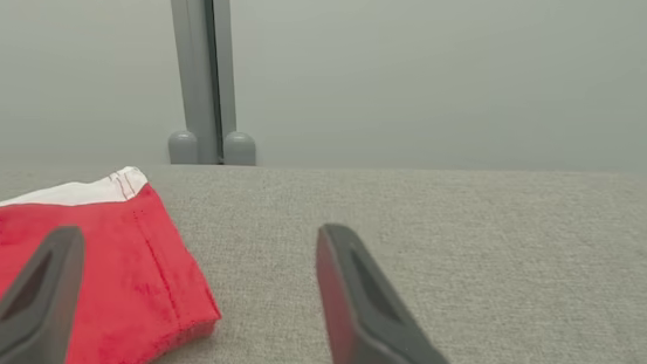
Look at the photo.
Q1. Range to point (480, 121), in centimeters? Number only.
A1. 70.2

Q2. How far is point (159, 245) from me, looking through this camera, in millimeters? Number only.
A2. 274

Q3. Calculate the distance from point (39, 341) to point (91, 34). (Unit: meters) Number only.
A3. 0.653

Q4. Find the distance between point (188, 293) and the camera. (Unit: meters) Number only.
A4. 0.240

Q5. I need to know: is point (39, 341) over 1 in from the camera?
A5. yep

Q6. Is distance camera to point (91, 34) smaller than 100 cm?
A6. yep

